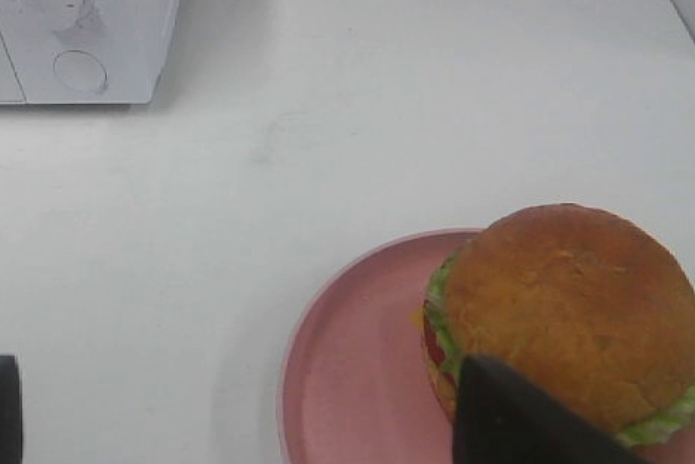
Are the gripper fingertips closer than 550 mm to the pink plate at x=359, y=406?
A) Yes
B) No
A) Yes
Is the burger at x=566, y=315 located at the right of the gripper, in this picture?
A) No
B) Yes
B) Yes
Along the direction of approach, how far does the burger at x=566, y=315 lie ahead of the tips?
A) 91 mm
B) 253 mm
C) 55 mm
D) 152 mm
D) 152 mm
